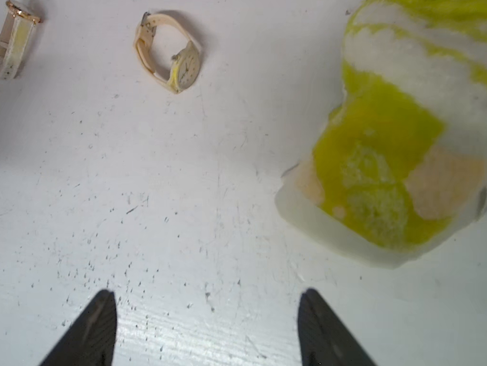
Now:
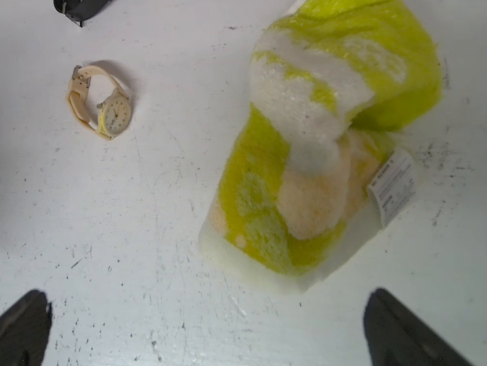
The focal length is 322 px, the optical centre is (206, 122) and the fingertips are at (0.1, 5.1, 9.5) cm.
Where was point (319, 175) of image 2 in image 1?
[479, 159]
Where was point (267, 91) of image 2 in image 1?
[405, 65]
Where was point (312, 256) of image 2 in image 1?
[427, 236]
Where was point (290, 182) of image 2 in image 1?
[437, 162]
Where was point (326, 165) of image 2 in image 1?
out of view
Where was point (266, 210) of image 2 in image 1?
[384, 185]
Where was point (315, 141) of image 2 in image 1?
[486, 124]
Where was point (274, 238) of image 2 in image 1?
[389, 213]
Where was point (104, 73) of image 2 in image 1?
[174, 24]
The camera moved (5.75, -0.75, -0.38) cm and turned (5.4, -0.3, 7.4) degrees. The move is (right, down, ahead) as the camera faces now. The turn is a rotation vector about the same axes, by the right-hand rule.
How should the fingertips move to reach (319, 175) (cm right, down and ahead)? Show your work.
Same point in image 1: (479, 159)
Lens distortion: small
Corrected for the turn = (479, 159) rotated by (-5.4, 0.3, -7.4) degrees = (489, 154)
Parallax in x = 489 - 319 = 170 px
Pixels from centre = 489 - 206 = 283 px
Depth = (focal length * move right - pixels from centre * move ahead) / parallax = (322 * 5.75 - 283 * (-0.38)) / 170 = (1851.5 - (-107.54)) / 170 = 1959.04 / 170 = 11.5 cm
Right of the camera = (x - centre x) * depth / focal length = (319 - 206) * 11.5 / 322 = 4.0 cm
Down from the camera = (y - centre y) * depth / focal length = (175 - 122) * 11.5 / 322 = 1.9 cm
Offset = (right, down, depth) - fingertips = (4.0, 1.9, 11.5) - (0.1, 5.1, 9.5) = (3.9, -3.2, 2.0) cm
Would the fingertips close on that exact spot? no
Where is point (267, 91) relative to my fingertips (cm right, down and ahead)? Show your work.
Same point in image 1: (405, 65)
Lens distortion: small
Corrected for the turn = (405, 65) rotated by (-5.4, 0.3, -7.4) degrees = (397, 71)
Parallax in x = 397 - 267 = 130 px
Pixels from centre = 397 - 206 = 191 px
Depth = (focal length * move right - pixels from centre * move ahead) / parallax = (322 * 5.75 - 191 * (-0.38)) / 130 = (1851.5 - (-72.58)) / 130 = 1924.08 / 130 = 14.8 cm
Right of the camera = (x - centre x) * depth / focal length = (267 - 206) * 14.8 / 322 = 2.8 cm
Down from the camera = (y - centre y) * depth / focal length = (91 - 122) * 14.8 / 322 = -1.4 cm
Offset = (right, down, depth) - fingertips = (2.8, -1.4, 14.8) - (0.1, 5.1, 9.5) = (2.7, -6.5, 5.3) cm
Would the fingertips close on that exact spot? no
